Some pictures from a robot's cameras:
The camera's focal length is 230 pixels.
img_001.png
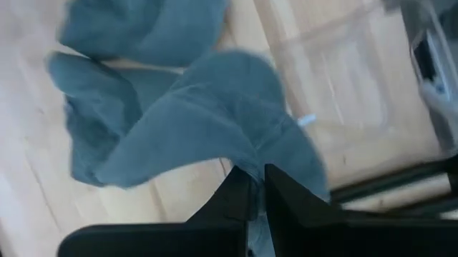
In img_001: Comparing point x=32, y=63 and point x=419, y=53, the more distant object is point x=32, y=63.
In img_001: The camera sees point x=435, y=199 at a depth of 0.28 m.
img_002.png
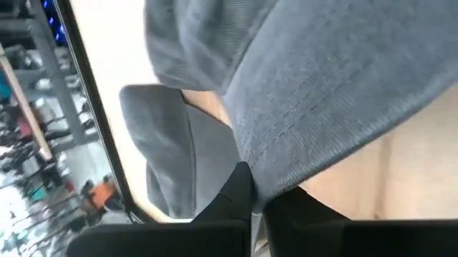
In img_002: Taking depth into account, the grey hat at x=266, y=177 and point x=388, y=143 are 0.09 m apart.
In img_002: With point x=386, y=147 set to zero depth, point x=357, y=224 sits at -0.10 m.
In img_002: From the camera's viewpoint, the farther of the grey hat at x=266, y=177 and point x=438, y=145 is point x=438, y=145.
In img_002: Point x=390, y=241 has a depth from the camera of 0.03 m.
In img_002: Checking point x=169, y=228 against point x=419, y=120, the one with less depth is point x=169, y=228.
